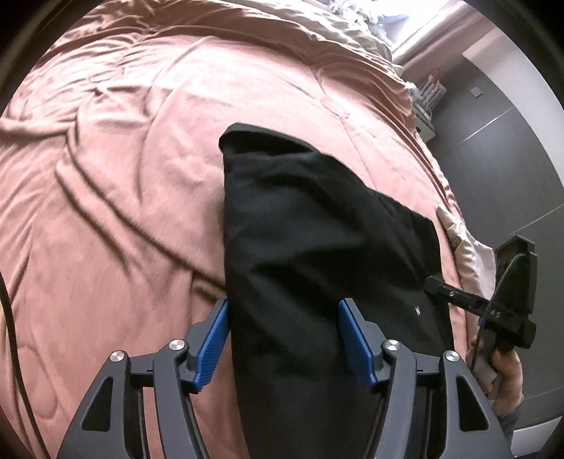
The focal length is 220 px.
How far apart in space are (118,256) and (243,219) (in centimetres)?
8.4

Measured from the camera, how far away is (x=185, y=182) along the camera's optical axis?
0.14 m

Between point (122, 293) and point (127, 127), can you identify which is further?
point (127, 127)

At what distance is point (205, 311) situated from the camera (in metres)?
0.12

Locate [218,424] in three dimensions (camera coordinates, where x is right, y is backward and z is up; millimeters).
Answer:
(-40, -95, -112)

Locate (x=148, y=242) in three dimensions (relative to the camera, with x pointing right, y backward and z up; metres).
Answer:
(-0.084, -0.118, 0.001)

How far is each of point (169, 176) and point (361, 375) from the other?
0.555 feet

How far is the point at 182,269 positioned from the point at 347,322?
0.328 feet

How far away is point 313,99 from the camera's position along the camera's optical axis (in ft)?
1.02

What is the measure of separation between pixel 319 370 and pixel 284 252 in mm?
65

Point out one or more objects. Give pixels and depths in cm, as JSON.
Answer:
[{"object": "black fabric garment", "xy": [317, 229], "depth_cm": 12.4}, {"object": "rumpled pink quilted bedspread", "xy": [123, 176], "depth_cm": 12.3}]

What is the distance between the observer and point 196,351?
72 mm

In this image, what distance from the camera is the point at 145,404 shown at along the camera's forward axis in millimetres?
81

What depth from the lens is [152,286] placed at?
11.1 cm

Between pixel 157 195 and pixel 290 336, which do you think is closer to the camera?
pixel 290 336

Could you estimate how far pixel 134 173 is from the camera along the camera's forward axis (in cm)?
12.8

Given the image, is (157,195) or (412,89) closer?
(157,195)

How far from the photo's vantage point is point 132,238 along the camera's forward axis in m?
0.11
